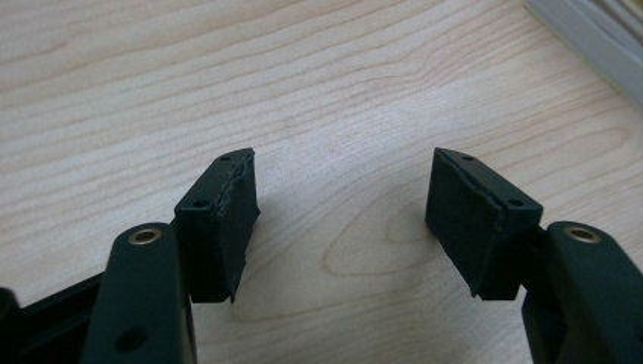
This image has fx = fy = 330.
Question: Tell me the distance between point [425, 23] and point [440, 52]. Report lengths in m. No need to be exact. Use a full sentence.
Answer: Point [425, 23] and point [440, 52] sit about 0.02 m from each other.

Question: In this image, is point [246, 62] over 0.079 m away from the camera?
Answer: yep

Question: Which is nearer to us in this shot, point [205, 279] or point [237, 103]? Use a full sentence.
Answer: Of point [205, 279] and point [237, 103], the lower depth value goes to point [205, 279].

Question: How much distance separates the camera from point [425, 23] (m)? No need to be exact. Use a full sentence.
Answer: The scene depth at point [425, 23] is 0.15 m.

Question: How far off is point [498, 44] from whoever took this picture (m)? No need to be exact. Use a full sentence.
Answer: The picture puts point [498, 44] at a depth of 0.14 m.

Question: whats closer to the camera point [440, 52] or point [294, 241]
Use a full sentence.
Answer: Of the two, point [440, 52] and point [294, 241], the one nearest the camera is point [294, 241].

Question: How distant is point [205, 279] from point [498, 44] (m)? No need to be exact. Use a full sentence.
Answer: The Euclidean distance from point [498, 44] to point [205, 279] measures 0.15 m.

